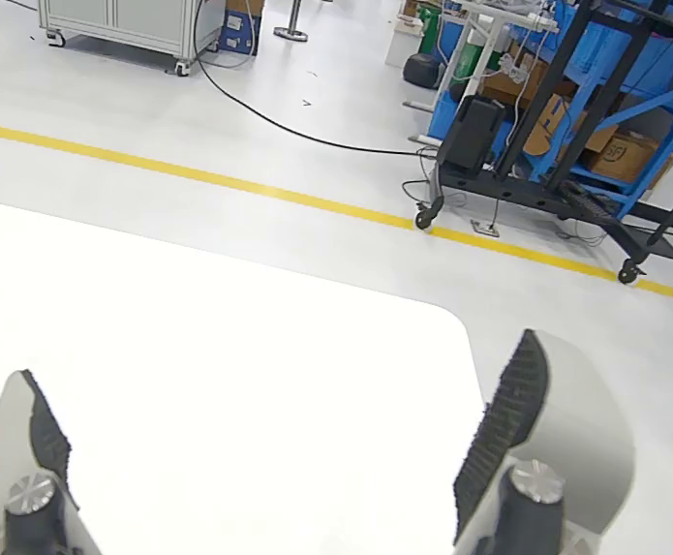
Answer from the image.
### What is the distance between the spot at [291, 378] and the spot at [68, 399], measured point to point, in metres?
0.16 m

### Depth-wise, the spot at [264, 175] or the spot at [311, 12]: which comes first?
the spot at [264, 175]

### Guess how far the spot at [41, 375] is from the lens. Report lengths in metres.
0.28 m

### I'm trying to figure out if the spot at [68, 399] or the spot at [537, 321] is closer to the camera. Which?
the spot at [68, 399]

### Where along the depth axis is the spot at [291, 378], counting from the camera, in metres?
0.35 m

